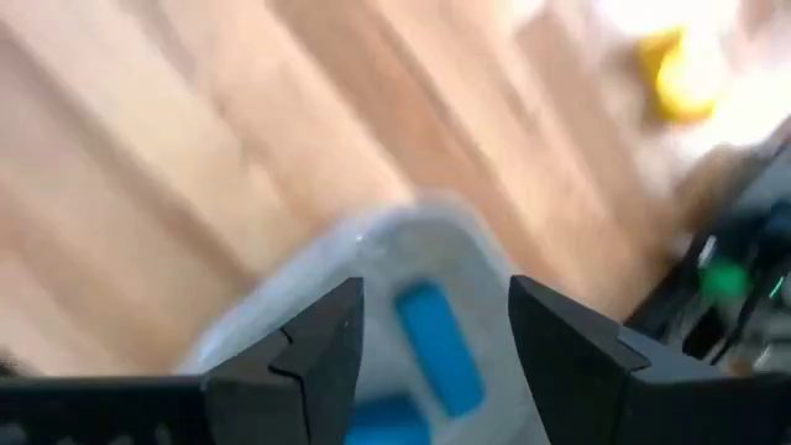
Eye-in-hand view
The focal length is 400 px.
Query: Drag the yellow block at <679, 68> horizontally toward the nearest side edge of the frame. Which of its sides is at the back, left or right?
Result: left
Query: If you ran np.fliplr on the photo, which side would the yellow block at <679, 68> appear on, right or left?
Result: left
